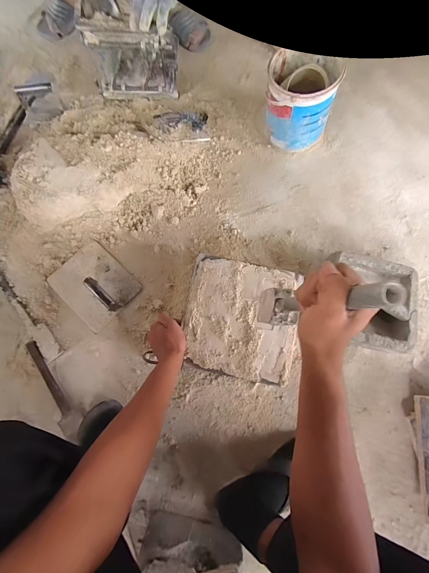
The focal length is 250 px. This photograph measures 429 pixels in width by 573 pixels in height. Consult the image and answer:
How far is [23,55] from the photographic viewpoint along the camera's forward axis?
82.9 centimetres

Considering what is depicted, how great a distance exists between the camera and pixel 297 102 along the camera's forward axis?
59.9cm

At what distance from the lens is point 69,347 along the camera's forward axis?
633 mm

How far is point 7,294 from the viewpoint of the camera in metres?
0.646

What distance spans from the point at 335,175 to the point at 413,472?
29.96 inches

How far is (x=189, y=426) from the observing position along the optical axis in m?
0.608

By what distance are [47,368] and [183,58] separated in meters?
1.024

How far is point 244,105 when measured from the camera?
0.800 meters

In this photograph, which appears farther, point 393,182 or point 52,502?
point 393,182

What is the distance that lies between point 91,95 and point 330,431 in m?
1.042

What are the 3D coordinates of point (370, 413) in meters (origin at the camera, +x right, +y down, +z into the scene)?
(0.379, 0.308, 0.616)

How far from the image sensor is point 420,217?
2.279 feet

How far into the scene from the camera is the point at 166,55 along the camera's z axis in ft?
2.225

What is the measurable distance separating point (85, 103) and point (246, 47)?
0.550 metres

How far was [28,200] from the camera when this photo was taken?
596 millimetres

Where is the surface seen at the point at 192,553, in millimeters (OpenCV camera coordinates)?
(-44, 524, 498)

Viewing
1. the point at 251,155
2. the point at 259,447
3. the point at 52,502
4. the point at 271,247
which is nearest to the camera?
the point at 52,502

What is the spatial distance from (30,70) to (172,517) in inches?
52.26

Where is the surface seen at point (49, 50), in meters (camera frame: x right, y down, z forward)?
(-0.544, -0.778, 0.837)

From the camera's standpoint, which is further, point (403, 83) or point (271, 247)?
point (403, 83)

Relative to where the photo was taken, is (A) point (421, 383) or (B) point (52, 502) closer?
(B) point (52, 502)

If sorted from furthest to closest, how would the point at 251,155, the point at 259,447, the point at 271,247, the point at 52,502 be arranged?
1. the point at 251,155
2. the point at 271,247
3. the point at 259,447
4. the point at 52,502

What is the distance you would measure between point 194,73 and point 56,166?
0.560 metres
